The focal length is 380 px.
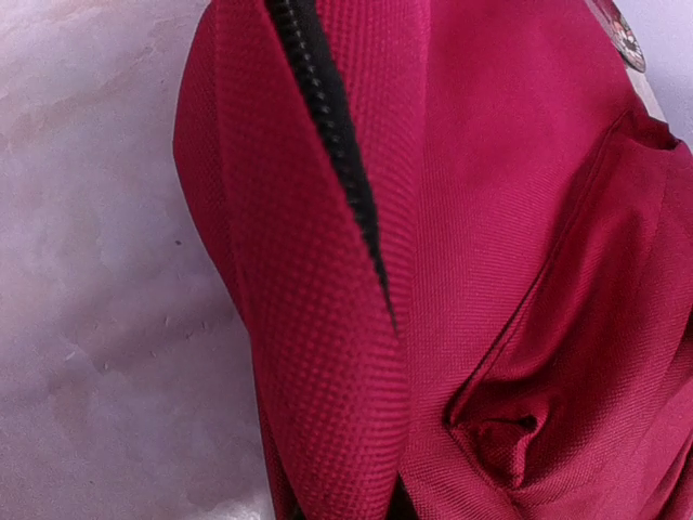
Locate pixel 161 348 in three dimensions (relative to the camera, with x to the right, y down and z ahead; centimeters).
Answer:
(-5.7, 2.7, 10.5)

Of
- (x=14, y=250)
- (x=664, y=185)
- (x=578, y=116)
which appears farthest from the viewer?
(x=578, y=116)

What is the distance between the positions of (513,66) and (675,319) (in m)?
0.113

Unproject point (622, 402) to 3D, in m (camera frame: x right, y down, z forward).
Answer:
(0.081, 0.042, 0.088)

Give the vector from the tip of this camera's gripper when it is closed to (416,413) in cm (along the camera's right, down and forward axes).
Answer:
(1.8, -0.9, 0.4)

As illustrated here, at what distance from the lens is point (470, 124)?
0.389 feet

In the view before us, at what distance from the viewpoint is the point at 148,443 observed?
9.8cm

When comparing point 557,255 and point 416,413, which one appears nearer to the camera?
point 416,413

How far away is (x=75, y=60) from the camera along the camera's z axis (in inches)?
4.04

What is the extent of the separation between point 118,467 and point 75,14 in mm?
168

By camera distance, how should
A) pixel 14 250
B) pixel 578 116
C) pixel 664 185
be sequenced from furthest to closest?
pixel 578 116 > pixel 664 185 > pixel 14 250

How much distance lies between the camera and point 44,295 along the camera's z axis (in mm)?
92

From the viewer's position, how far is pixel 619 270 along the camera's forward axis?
11.6 centimetres

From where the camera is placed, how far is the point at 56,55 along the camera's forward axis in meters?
0.099

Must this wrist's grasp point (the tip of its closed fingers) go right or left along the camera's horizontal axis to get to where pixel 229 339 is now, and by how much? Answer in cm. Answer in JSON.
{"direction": "left", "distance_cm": 3.8}

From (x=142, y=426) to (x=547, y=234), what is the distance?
153 millimetres

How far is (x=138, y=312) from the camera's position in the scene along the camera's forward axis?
104mm

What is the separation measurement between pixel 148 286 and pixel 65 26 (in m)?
0.112

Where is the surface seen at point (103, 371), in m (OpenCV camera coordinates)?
(-0.074, 0.033, 0.096)

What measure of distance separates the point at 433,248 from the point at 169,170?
87 millimetres

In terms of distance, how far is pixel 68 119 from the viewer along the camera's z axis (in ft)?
0.330

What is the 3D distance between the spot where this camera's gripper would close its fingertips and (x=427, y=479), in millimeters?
24

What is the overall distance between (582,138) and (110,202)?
7.71 inches

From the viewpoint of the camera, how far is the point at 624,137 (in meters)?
0.167

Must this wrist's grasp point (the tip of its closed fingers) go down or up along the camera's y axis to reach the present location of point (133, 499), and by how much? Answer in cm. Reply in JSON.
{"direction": "down", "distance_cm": 2.5}

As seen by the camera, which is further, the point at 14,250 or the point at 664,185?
the point at 664,185

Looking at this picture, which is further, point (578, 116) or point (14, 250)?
point (578, 116)
